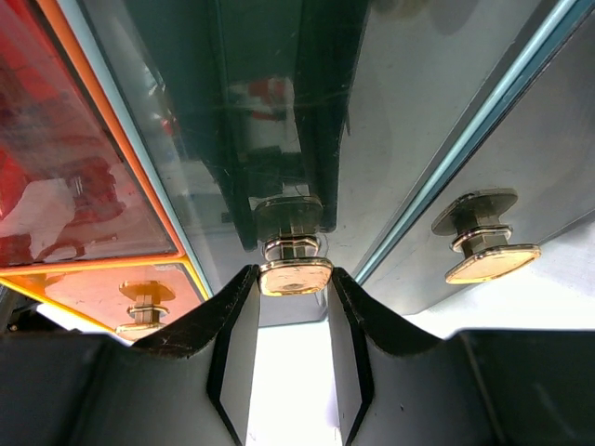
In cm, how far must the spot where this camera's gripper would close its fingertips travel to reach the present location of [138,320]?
9.5

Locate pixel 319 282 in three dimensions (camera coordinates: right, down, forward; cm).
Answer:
(0.9, 2.1, 12.5)

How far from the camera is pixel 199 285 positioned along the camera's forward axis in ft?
0.534

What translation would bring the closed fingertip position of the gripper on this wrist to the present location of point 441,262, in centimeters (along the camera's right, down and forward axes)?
(6.6, -0.2, 1.6)

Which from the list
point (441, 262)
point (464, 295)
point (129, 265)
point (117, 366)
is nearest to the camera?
point (117, 366)

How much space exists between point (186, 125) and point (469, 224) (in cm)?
10.3

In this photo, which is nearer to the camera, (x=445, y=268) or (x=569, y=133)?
(x=569, y=133)

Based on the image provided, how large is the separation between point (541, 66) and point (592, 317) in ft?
0.441

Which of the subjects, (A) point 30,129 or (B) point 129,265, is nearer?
(A) point 30,129

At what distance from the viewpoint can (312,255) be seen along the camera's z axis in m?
0.124

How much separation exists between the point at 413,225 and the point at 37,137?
4.27 inches

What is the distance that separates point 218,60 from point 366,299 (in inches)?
2.79

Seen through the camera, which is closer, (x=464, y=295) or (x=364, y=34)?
(x=364, y=34)

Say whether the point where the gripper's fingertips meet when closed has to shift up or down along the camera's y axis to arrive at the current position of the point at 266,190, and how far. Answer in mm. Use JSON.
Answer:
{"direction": "up", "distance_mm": 29}

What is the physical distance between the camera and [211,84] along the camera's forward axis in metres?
0.064

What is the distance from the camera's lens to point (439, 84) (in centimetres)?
6.8

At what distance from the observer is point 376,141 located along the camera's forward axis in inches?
3.23

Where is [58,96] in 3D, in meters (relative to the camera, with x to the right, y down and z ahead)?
(-0.044, -0.023, 0.067)

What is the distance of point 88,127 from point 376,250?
0.106 metres

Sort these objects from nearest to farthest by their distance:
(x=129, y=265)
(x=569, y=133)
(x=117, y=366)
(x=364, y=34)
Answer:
(x=117, y=366) → (x=364, y=34) → (x=569, y=133) → (x=129, y=265)

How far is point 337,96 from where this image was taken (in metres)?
0.068

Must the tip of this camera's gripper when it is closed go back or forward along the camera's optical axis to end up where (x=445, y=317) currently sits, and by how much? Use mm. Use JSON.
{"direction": "forward", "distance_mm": 95}

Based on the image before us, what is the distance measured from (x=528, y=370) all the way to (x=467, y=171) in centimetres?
7.6

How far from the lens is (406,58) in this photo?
0.061m

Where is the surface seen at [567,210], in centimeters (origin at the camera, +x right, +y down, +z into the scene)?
(9.7, -0.4, 12.9)

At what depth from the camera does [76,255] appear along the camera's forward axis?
12.9 cm

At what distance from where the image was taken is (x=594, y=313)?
15.0cm
